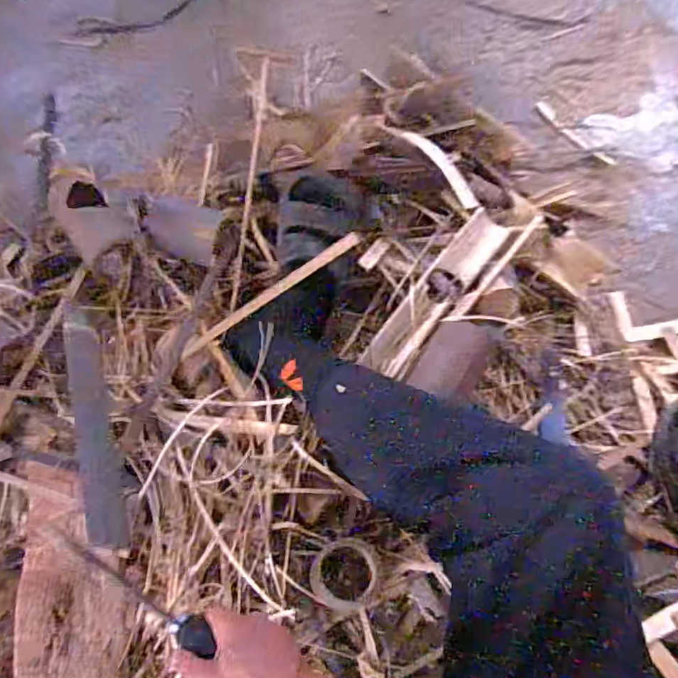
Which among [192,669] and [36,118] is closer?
[192,669]

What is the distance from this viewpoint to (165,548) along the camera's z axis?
573 millimetres

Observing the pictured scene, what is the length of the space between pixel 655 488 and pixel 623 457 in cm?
5.1

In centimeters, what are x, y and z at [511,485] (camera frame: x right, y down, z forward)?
(21.6, 19.0, 71.2)

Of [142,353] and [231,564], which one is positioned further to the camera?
[142,353]

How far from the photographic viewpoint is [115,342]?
2.344ft

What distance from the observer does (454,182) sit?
817mm

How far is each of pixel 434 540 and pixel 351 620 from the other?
0.142m

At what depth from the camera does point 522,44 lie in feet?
3.761

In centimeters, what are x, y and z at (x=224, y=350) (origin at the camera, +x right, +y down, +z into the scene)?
(-14.8, 1.8, 70.3)

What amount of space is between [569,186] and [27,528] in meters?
0.933

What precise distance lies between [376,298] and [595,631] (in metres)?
0.488

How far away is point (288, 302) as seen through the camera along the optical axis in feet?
2.370

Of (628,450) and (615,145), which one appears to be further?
(615,145)

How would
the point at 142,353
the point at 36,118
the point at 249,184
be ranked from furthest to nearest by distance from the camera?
the point at 36,118
the point at 249,184
the point at 142,353

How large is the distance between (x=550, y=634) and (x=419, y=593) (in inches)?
6.39

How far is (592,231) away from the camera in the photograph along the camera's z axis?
0.942m

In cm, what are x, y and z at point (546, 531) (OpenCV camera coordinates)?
(25.8, 24.6, 70.0)

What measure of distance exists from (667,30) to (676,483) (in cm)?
87.2

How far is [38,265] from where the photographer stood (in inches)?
30.81

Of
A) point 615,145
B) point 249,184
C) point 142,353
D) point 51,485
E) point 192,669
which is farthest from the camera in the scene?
point 615,145

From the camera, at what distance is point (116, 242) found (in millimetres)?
751

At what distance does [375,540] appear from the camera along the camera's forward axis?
0.634 metres
